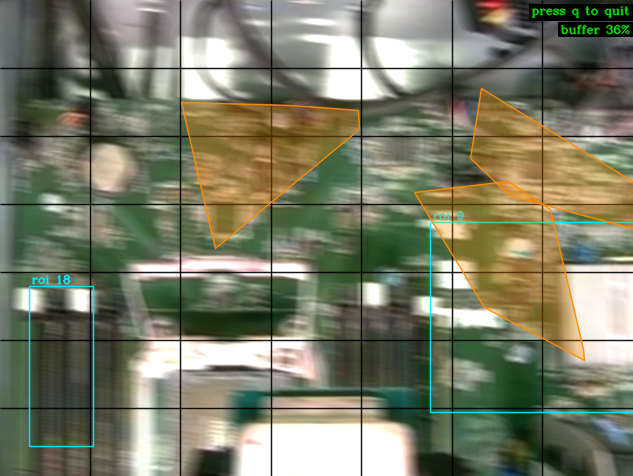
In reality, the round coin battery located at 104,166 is 23 mm wide.
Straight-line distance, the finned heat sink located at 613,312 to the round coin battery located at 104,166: 215 mm.
